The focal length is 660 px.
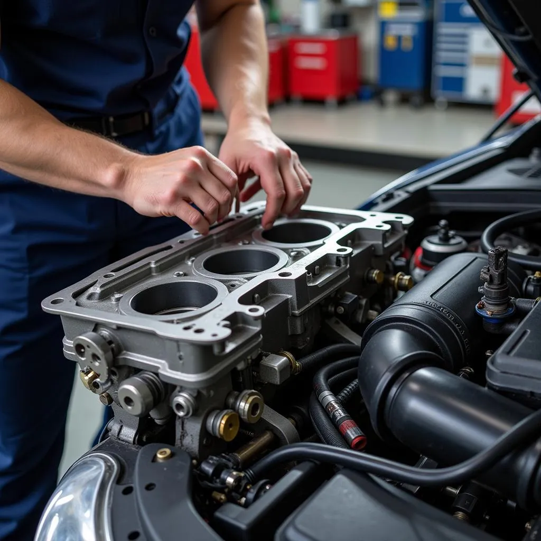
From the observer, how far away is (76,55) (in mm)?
1170

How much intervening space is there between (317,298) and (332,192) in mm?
3517

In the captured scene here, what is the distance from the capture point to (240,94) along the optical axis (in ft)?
4.38

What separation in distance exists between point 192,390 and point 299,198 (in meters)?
0.47

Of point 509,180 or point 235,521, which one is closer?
point 235,521

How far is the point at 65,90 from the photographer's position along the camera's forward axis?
1185 mm

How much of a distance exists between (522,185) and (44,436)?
3.45 feet

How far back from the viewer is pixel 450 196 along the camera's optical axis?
1.33 meters

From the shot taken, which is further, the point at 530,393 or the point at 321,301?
the point at 321,301

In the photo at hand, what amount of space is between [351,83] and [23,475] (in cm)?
520

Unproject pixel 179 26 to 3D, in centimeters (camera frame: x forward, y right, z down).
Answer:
(135, -18, -50)

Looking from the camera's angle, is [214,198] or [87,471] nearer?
[87,471]

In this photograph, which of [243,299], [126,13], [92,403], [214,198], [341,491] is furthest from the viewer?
[92,403]

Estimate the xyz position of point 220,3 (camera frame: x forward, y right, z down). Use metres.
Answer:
(1.49, -0.11, -0.60)

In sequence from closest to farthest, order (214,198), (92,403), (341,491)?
(341,491)
(214,198)
(92,403)

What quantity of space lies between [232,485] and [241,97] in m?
0.86

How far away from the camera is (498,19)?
1198mm

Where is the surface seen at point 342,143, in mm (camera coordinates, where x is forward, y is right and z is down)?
(4703, 513, -901)

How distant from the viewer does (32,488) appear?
125cm

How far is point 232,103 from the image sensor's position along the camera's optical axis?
1337 millimetres

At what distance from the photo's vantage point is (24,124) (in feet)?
3.28

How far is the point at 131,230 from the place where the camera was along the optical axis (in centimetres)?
130

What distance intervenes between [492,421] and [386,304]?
0.47m
